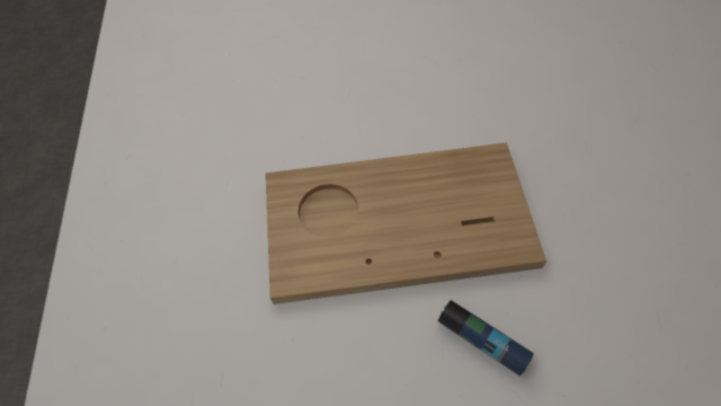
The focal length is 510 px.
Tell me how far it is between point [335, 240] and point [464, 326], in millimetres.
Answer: 114
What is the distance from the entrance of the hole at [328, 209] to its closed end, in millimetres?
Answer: 7
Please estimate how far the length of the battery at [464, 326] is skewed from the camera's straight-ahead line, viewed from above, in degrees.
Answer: 50
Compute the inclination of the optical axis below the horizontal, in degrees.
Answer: 60
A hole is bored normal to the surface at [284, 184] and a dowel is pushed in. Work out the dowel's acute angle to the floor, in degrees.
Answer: 90
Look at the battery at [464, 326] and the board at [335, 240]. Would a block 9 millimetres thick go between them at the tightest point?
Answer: yes
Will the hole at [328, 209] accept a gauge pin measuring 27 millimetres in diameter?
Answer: yes
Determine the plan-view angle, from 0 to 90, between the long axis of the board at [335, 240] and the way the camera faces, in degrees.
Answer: 87
